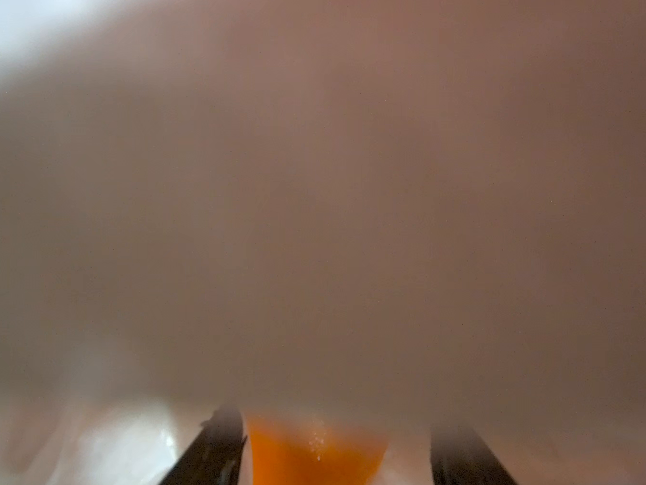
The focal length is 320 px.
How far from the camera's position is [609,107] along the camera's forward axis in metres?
0.116

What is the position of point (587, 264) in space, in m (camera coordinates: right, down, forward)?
(0.097, 0.007, 0.114)

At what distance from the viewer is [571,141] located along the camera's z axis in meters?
0.120

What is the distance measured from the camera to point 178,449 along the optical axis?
15.6cm

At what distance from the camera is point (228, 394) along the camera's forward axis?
15.1 centimetres

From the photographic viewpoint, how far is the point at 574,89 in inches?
4.79

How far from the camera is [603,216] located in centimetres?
11.3

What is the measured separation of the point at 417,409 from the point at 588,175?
10.8 centimetres

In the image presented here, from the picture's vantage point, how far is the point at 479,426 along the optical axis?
4.85 inches

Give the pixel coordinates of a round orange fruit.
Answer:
(310, 475)

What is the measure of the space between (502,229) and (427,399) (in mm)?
72

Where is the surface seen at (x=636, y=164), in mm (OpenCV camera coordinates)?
(113, -26, 110)

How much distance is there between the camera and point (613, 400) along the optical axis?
0.348 feet

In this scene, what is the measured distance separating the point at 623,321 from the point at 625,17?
0.355 ft
